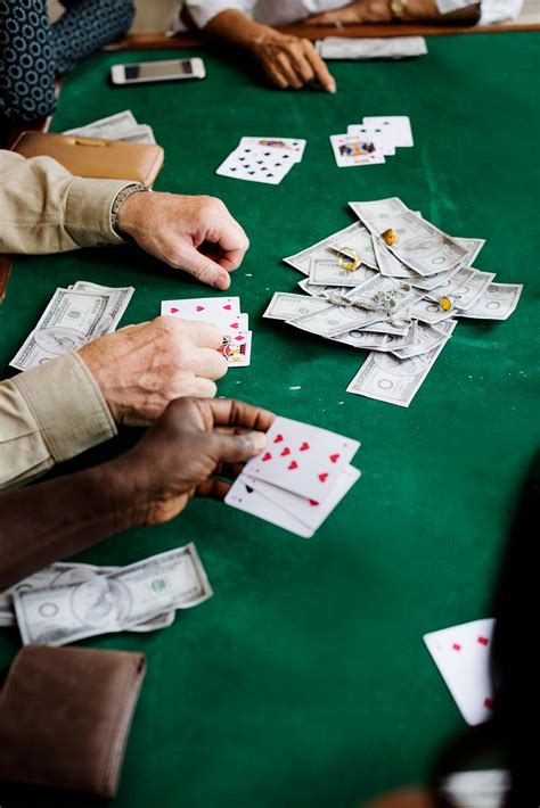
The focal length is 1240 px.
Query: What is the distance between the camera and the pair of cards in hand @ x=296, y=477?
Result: ~1098 mm
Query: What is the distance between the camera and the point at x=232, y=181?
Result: ~1500 mm
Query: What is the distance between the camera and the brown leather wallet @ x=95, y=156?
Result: ~1490 mm
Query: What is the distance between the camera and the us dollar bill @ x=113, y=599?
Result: ~1041 mm
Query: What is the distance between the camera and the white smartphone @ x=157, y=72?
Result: ~1715 mm
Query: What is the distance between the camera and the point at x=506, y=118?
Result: ~1596 mm
